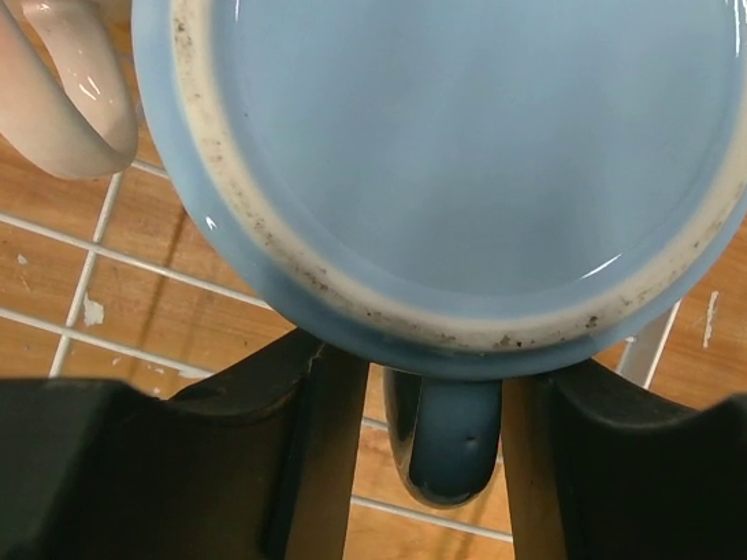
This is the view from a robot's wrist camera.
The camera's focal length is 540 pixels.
The gripper tips — how far from the light blue mug at (480, 108)?
[A] 172 mm
[B] 80 mm
[B]
